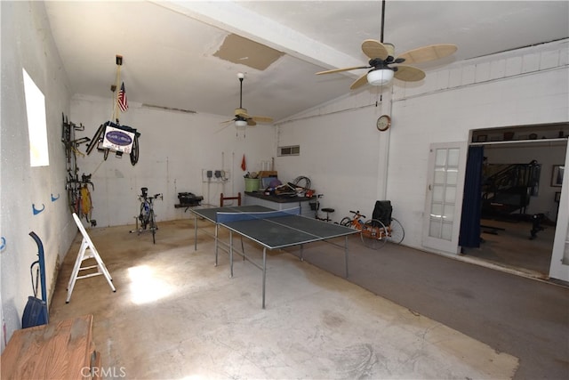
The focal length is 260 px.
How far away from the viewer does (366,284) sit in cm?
361

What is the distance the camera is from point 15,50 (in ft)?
6.32

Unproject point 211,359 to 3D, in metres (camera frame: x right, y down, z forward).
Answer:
(-0.62, 1.44, 2.16)

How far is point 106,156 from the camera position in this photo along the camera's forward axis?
16.3 feet

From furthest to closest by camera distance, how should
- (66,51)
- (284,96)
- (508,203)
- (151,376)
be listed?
(508,203), (284,96), (66,51), (151,376)

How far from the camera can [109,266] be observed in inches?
158

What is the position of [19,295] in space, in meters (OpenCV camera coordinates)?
(-1.92, 0.77, 1.85)

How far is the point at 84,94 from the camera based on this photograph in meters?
5.83

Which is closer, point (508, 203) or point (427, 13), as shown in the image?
point (427, 13)

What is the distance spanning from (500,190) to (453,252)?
5.37 m

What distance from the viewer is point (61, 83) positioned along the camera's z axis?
171 inches

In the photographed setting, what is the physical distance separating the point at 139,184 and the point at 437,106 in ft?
23.4

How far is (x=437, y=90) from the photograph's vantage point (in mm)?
4848

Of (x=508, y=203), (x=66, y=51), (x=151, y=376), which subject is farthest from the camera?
(x=508, y=203)

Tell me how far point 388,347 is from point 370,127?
4795mm

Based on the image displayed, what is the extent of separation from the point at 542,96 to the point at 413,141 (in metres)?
1.93

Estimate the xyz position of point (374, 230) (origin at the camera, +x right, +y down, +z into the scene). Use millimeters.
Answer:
(1888, 856, 5336)

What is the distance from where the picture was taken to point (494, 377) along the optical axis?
2049 millimetres

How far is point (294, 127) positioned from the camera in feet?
26.4

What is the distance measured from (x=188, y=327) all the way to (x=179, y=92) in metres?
5.15

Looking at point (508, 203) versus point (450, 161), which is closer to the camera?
point (450, 161)

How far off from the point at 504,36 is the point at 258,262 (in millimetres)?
4884

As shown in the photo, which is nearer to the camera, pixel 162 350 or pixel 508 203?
pixel 162 350
